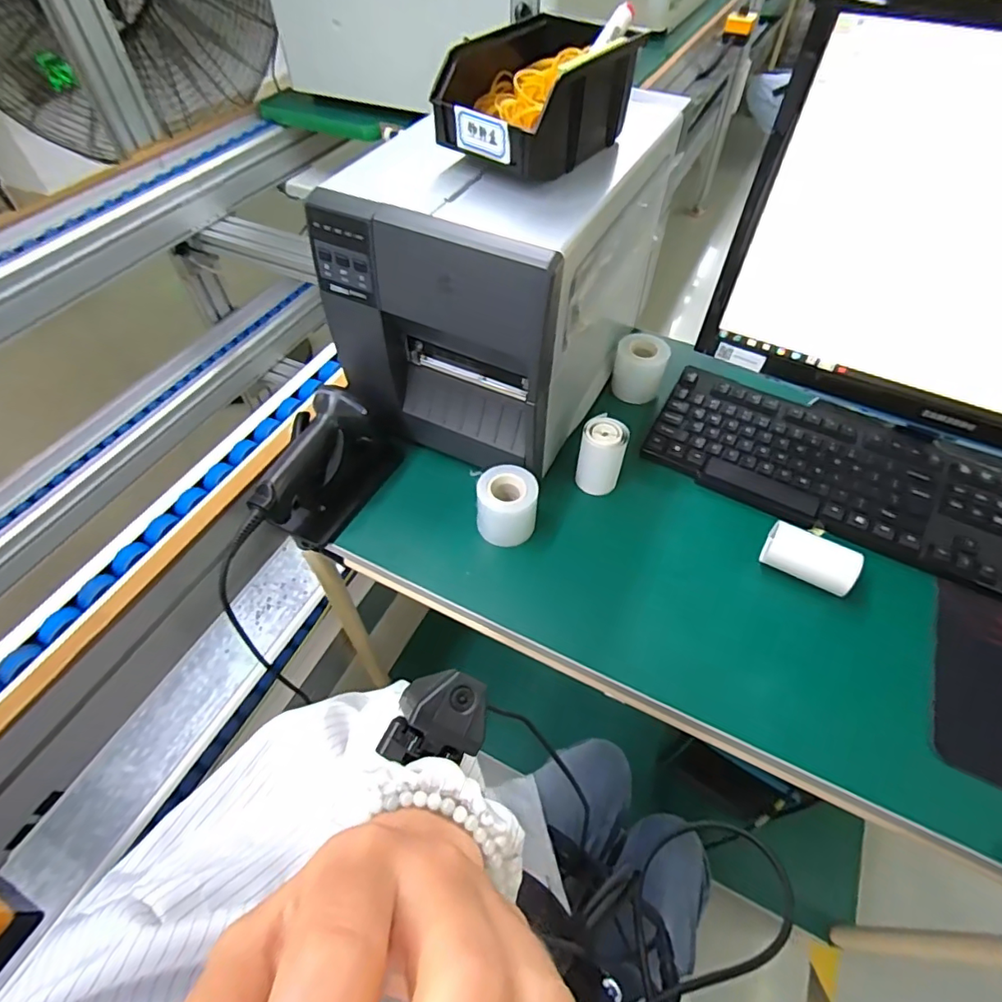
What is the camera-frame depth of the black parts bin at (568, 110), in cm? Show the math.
Opposite edges: (429, 97), (629, 97)
True size across the view ≈ 17.3 cm
Size in the image = 629 - 429 = 200 px
Focal length ≈ 540 px
Distance = focal length · true size / size in the image = 540 · 17.3 / 200 = 46.7 cm
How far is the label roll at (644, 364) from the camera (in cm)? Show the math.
Opposite edges: (640, 332), (640, 405)
True size across the view ≈ 9.3 cm
Size in the image = 405 - 332 = 73 px
Distance = focal length · true size / size in the image = 540 · 9.3 / 73 = 68.8 cm
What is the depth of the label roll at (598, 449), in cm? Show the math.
Opposite edges: (611, 417), (590, 495)
True size across the view ≈ 8.8 cm
Size in the image = √((611 - 590)² + (495 - 417)²) = 81 px
Distance = focal length · true size / size in the image = 540 · 8.8 / 81 = 58.7 cm
